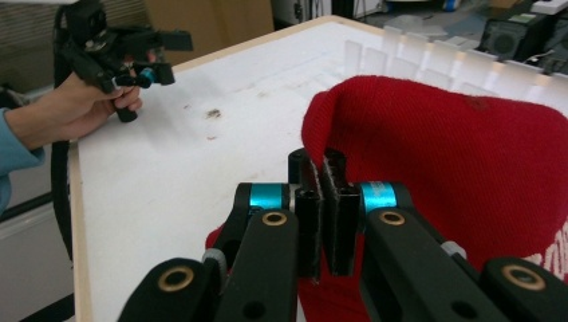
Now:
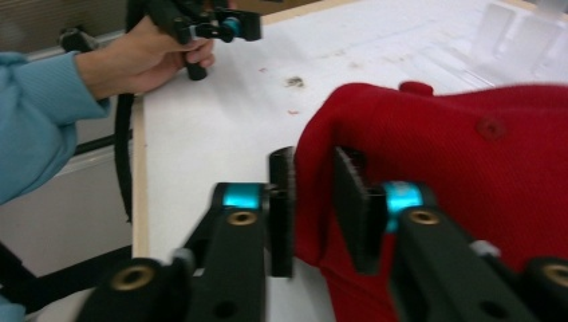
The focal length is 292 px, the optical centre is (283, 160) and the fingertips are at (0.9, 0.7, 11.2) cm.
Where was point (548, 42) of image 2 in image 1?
[383, 62]
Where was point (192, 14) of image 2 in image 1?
[113, 68]
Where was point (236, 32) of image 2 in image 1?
[151, 80]
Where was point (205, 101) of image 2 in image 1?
[136, 138]
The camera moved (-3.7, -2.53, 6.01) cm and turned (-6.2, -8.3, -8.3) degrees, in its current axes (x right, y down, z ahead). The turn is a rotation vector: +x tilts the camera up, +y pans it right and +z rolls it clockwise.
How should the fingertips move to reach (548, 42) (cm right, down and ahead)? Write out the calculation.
In image 1: (383, 62)
Lens distortion: small
With the camera's turn undone = (383, 62) rotated by (6.2, 8.3, 8.3) degrees = (456, 38)
Parallax in x = 456 - 548 = -92 px
Pixels from centre = 456 - 283 = 173 px
Depth = (focal length * move right - pixels from centre * move ahead) / parallax = (292 * (-3.7) - 173 * 6.01) / (-92) = (-1080.4 - 1039.73) / (-92) = -2120.13 / (-92) = 23.0 cm
Right of the camera ~ 21.0 cm
Down from the camera ~ -9.4 cm
Offset = (right, down, depth) - fingertips = (21.0, -9.4, 23.0) - (0.9, 0.7, 11.2) = (20.1, -10.1, 11.8) cm
Would the fingertips close on that exact spot? no
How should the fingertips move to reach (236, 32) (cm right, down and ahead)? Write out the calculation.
In image 1: (151, 80)
Lens distortion: small
With the camera's turn undone = (151, 80) rotated by (6.2, 8.3, 8.3) degrees = (210, 35)
Parallax in x = 210 - 236 = -26 px
Pixels from centre = 210 - 283 = -73 px
Depth = (focal length * move right - pixels from centre * move ahead) / parallax = (292 * (-3.7) - (-73) * 6.01) / (-26) = (-1080.4 - (-438.73)) / (-26) = -641.67 / (-26) = 24.7 cm
Right of the camera = (x - centre x) * depth / focal length = (236 - 283) * 24.7 / 292 = -4.0 cm
Down from the camera = (y - centre y) * depth / focal length = (32 - 160) * 24.7 / 292 = -10.8 cm
Offset = (right, down, depth) - fingertips = (-4.0, -10.8, 24.7) - (0.9, 0.7, 11.2) = (-4.9, -11.5, 13.5) cm
Would the fingertips close on that exact spot? no
